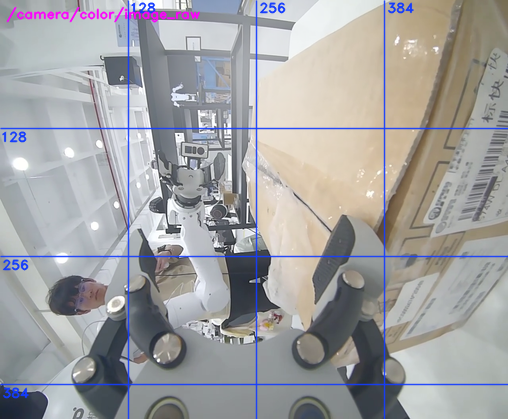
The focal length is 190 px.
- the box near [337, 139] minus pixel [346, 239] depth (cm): 3.0
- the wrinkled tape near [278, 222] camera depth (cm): 22.1
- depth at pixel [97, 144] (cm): 476.2
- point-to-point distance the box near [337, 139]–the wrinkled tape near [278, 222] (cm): 12.4
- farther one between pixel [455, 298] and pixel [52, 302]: pixel [52, 302]
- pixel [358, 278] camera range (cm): 7.1
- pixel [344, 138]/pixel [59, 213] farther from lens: pixel [59, 213]
